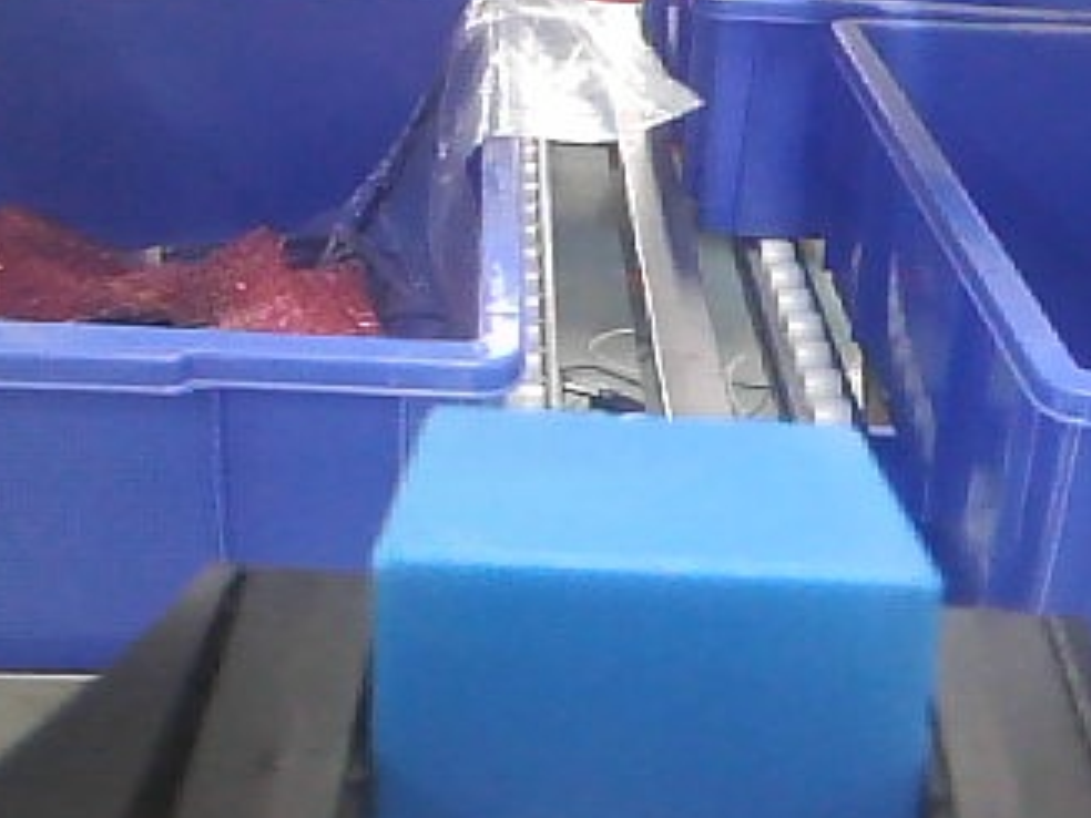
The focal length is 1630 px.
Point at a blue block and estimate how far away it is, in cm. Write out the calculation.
Location: (653, 763)
Opposite edges: (378, 729), (927, 746)
Size in the image = √((927 - 378)² + (746 - 729)²) = 549 px
Actual size ≈ 3.3 cm
Depth = focal length × actual size / size in the image = 1630 × 3.3 / 549 = 9.8 cm
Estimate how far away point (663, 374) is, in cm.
87.1
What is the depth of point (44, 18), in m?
0.962
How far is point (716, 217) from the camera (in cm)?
109.8
